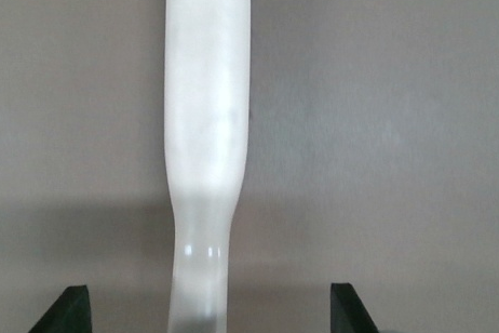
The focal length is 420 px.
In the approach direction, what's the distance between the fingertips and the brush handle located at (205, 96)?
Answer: 0.023 metres
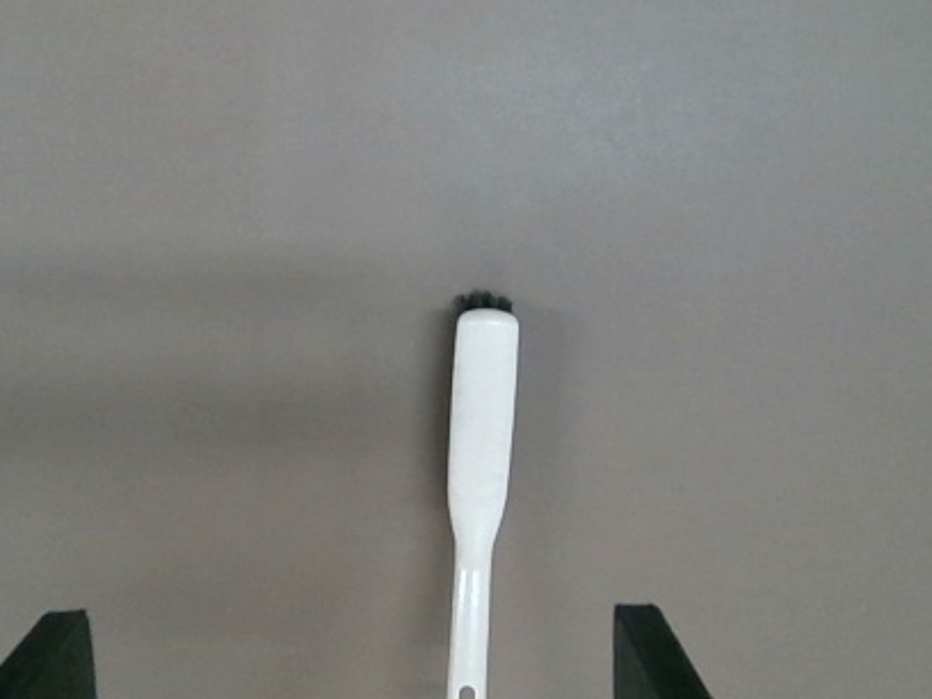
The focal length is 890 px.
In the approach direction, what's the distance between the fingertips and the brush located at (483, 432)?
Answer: 0.378 metres
